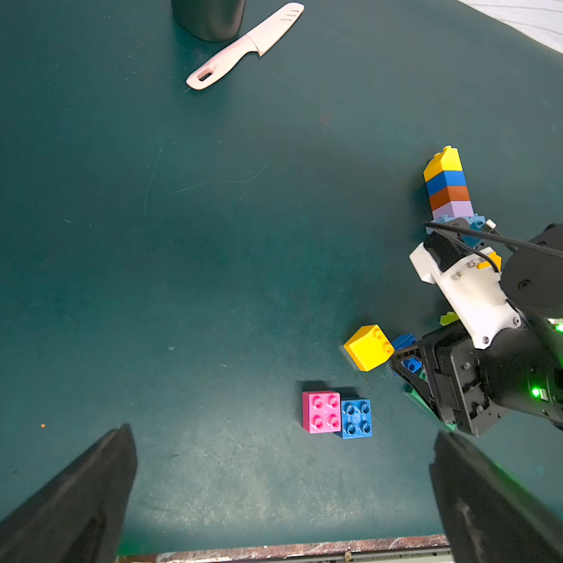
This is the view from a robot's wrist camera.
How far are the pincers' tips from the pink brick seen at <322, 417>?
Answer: Estimated at 21.5 centimeters.
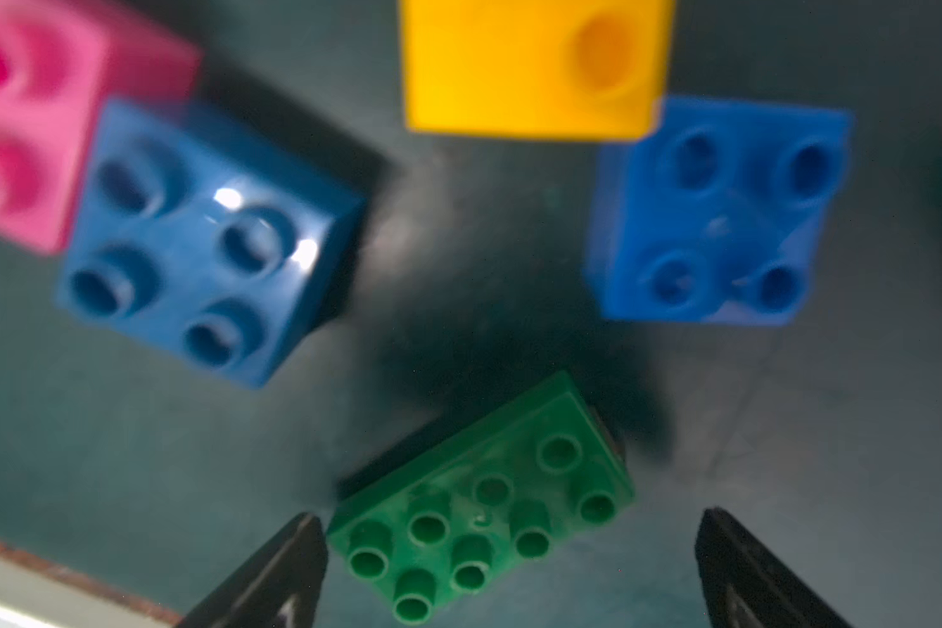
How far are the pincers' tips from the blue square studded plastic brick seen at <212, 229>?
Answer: Estimated at 8.1 centimeters.
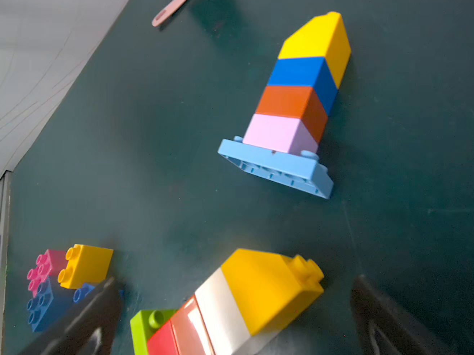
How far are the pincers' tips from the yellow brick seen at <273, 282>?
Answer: Estimated at 2.0 centimeters.
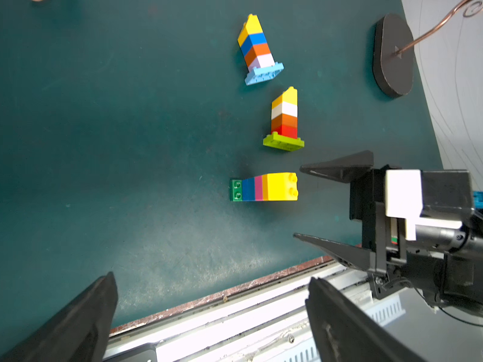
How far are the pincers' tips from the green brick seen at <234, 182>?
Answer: Estimated at 22.8 centimeters.
